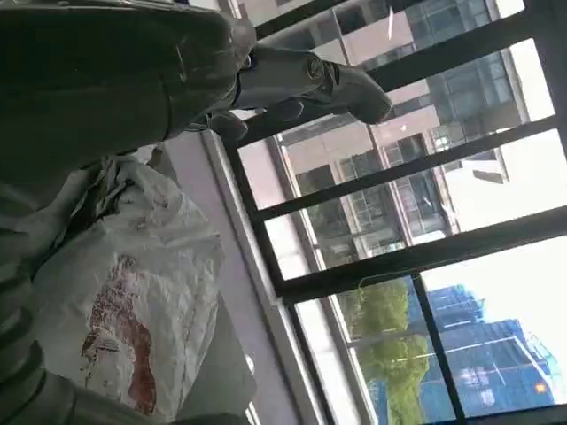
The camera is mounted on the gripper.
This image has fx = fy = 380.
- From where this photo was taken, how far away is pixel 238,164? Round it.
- About 234 centimetres
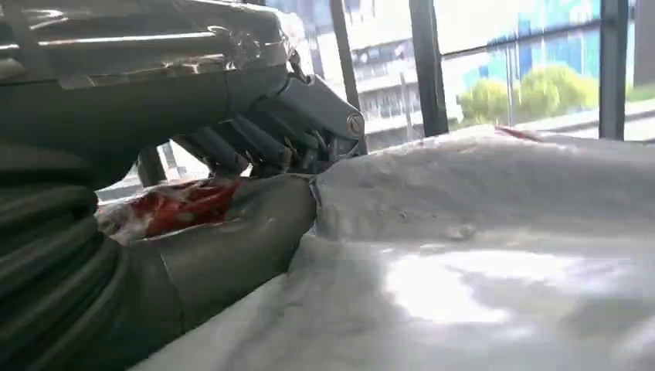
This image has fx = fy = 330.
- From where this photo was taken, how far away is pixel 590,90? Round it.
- About 220 centimetres
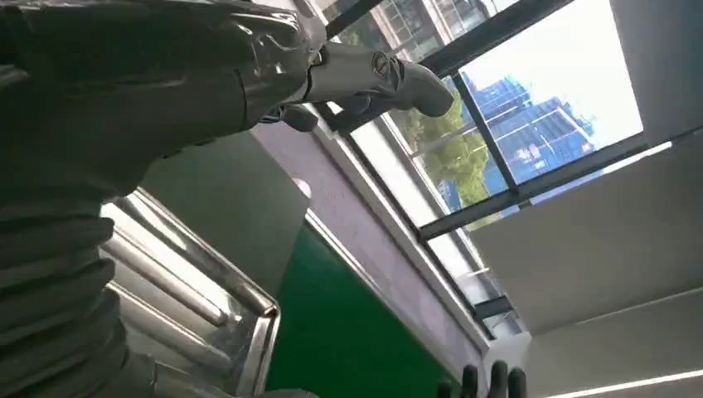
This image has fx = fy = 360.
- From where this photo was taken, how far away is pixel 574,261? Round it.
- About 277 centimetres
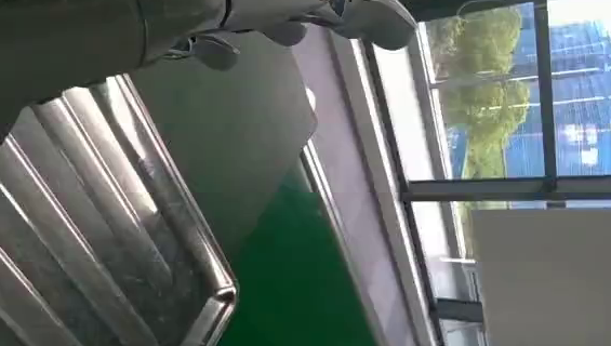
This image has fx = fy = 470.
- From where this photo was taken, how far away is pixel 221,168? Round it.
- About 53 centimetres
